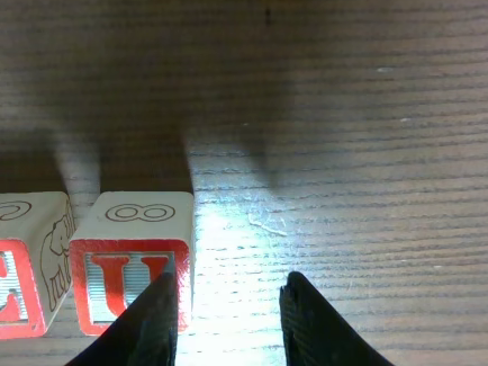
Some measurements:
- The cube at 134,240, relative to the gripper: left side or right side?
[A] left [B] right
- [A] left
- Using the camera on my hand, how far up or down is the cube at 134,240 from where I point? Answer in metres.
- up: 0.015 meters
- What's the camera's distance to the cube at 134,240?
[A] 0.091 meters [B] 0.180 meters
- [A] 0.091 meters
